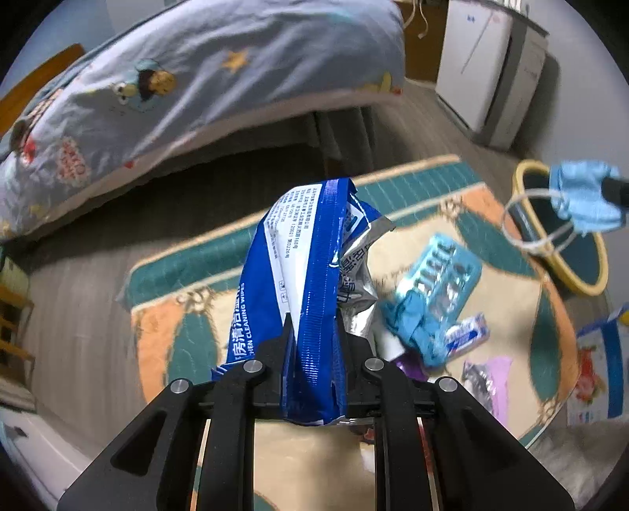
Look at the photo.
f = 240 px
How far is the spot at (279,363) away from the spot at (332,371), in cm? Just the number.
2.8
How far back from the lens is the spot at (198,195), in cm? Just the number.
62.0
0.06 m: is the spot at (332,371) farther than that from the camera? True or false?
True
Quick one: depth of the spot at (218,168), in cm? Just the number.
66.5
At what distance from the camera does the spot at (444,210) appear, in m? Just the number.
0.266
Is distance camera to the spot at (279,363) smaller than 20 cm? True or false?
True
